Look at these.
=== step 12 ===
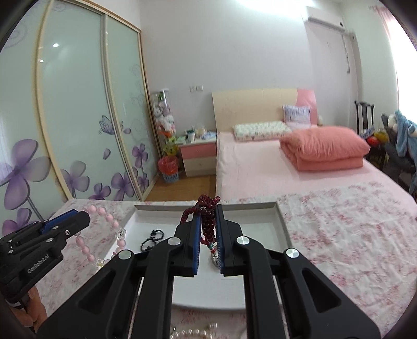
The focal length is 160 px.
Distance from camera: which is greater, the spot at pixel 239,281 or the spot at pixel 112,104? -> The spot at pixel 112,104
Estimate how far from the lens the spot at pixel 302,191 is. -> About 83cm
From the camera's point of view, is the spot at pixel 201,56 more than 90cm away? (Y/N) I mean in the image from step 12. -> Y
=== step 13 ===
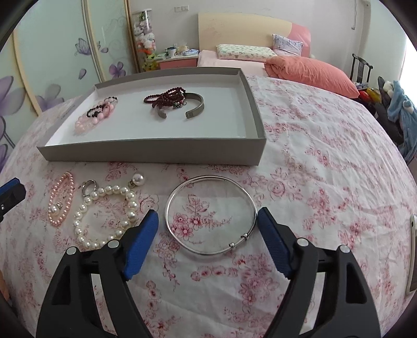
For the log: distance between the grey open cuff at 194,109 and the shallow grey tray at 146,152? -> About 9cm
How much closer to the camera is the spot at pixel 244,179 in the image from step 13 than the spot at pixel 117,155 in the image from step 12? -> 123cm
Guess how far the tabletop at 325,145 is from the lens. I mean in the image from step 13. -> About 17cm
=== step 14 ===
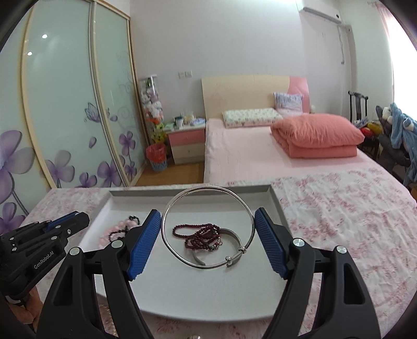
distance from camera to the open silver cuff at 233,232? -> About 21cm
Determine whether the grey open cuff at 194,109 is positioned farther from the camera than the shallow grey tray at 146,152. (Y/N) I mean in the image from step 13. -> Y
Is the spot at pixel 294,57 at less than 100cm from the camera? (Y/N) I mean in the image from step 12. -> N
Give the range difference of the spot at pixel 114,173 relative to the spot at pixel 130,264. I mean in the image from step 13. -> About 9cm
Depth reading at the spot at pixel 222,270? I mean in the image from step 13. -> About 10cm
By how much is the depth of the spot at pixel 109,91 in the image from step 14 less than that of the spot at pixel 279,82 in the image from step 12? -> 54cm
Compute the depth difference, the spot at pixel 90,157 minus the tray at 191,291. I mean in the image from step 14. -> About 93cm
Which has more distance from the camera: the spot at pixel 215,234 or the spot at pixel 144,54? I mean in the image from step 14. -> The spot at pixel 144,54
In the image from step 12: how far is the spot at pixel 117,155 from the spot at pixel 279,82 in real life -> About 217cm
